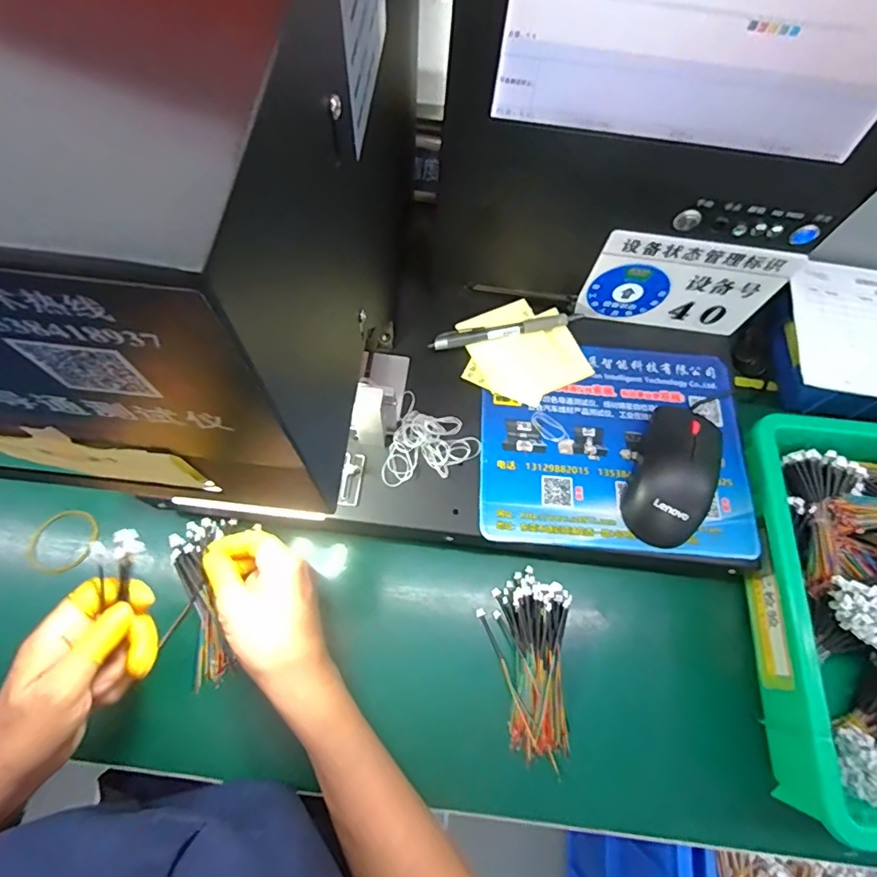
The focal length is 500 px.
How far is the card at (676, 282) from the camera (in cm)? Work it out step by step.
Edges: (576, 311), (806, 258)
Real size ≈ 19.7 cm
Size in the image = sqrt((806 - 576)^2 + (311 - 258)^2) = 236 px
Distance from the camera = focal length * real size / size in the image = 500 * 19.7 / 236 = 41.7 cm
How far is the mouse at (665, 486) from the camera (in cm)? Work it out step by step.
Edges: (693, 409), (646, 544)
Real size ≈ 11.0 cm
Size in the image = sqrt((693 - 646)^2 + (544 - 409)^2) = 143 px
Distance from the camera = focal length * real size / size in the image = 500 * 11.0 / 143 = 38.5 cm
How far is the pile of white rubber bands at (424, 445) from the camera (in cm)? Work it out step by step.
Edges: (413, 393), (384, 484)
Real size ≈ 7.5 cm
Size in the image = sqrt((413 - 384)^2 + (484 - 393)^2) = 96 px
Distance from the camera = focal length * real size / size in the image = 500 * 7.5 / 96 = 39.1 cm
